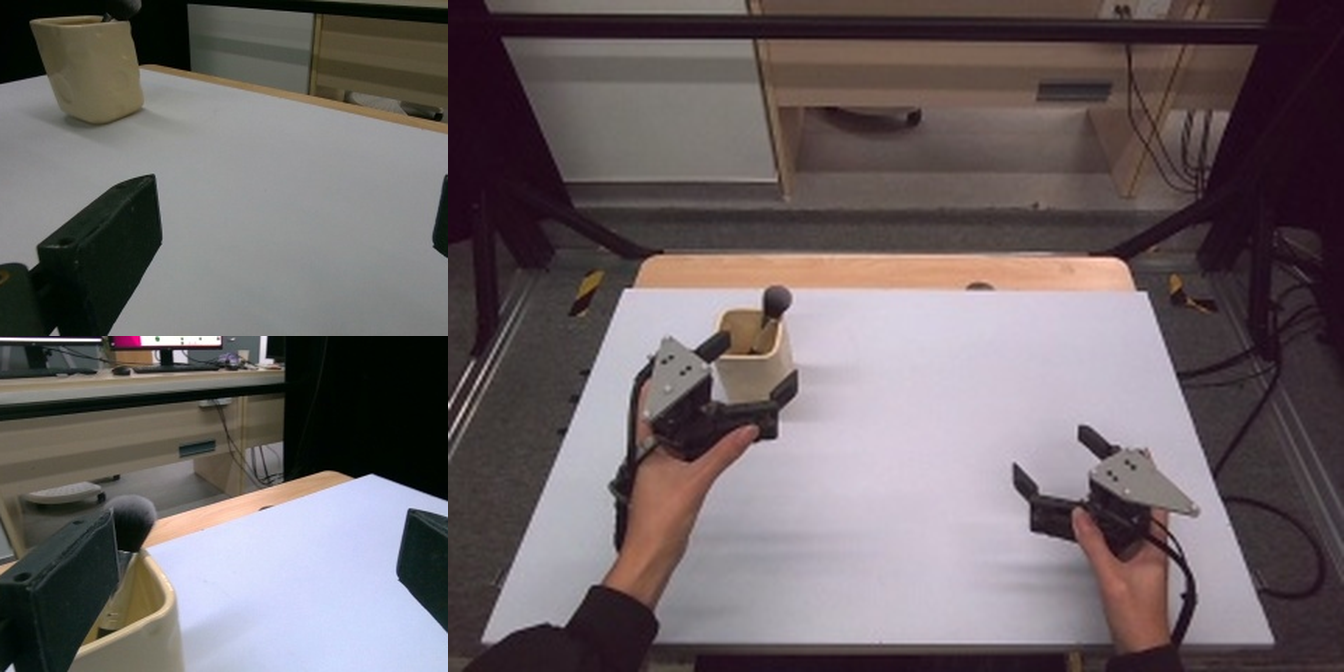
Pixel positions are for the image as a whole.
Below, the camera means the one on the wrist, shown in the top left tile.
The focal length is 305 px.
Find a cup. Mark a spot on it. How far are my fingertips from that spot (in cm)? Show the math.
Where the fingertips would meet: pixel (293, 191), depth ≈ 11.2 cm
Cup: pixel (89, 66), depth ≈ 32.8 cm
Forward = object depth - fingertip depth = 32.8 - 11.2 = 21.6 cm
Right of the fingertips ≈ -20.5 cm
Down from the fingertips ≈ -11.9 cm
Total distance = sqrt(forward^2 + right^2 + down^2) = sqrt(21.6^2 + (-20.5)^2 + (-11.9)^2) = 32.1 cm
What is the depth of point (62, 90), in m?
0.352
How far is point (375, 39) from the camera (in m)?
1.337
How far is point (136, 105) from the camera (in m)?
0.394
